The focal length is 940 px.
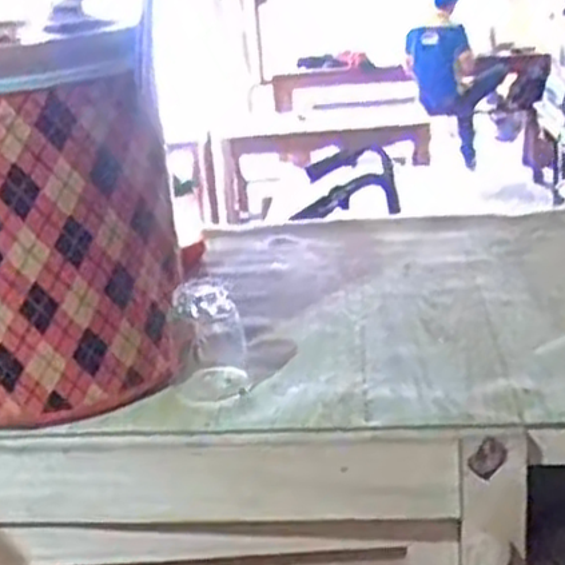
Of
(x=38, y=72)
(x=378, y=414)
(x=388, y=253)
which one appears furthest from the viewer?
(x=388, y=253)

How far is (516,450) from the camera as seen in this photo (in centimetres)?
75.8

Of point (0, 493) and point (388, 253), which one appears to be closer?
point (0, 493)

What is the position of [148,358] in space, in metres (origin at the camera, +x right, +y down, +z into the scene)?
(-0.120, 0.068, 0.839)

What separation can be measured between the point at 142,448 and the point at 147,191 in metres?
0.22

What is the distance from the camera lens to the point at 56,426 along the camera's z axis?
0.79m

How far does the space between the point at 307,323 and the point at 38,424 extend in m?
0.31

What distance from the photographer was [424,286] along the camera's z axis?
105.6cm

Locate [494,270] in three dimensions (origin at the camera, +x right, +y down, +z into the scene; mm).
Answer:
(243, -14, 1084)

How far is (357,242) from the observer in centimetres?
120.9

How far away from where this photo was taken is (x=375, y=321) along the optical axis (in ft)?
3.21

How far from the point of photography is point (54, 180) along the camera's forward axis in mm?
740

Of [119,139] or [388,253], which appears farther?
[388,253]

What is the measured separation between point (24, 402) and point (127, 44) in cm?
31.4

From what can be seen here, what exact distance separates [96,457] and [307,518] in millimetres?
183

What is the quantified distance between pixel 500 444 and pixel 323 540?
0.600 feet

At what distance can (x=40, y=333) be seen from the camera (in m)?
0.78

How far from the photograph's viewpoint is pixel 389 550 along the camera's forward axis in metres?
0.83

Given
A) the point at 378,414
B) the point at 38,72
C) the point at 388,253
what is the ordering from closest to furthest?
1. the point at 38,72
2. the point at 378,414
3. the point at 388,253

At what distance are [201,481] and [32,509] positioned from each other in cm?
16.1

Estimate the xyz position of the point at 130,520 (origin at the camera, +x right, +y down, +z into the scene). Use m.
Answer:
(-0.132, 0.206, 0.811)

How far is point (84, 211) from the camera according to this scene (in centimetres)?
76.3

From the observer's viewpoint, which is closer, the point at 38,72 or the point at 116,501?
the point at 38,72
